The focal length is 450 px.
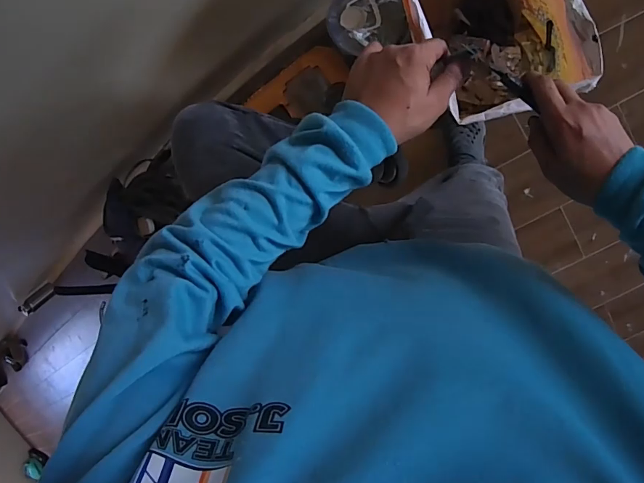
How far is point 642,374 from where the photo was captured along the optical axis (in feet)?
0.761

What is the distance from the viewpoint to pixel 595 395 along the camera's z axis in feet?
0.723

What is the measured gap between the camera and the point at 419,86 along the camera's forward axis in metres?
0.346

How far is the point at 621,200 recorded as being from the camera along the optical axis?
292 millimetres

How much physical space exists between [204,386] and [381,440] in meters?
0.109

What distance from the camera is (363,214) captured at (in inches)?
24.36

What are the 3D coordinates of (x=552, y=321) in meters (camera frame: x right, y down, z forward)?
(0.169, 0.062, 0.296)

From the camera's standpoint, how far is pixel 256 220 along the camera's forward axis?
326mm

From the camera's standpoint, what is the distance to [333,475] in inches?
7.37

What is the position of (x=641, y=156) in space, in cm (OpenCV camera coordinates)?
(25.9, -6.9, 29.2)

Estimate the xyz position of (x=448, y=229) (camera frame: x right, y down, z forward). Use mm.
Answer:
(168, -16, 574)

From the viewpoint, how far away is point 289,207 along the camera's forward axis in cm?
33.7

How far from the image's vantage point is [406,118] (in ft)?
1.137
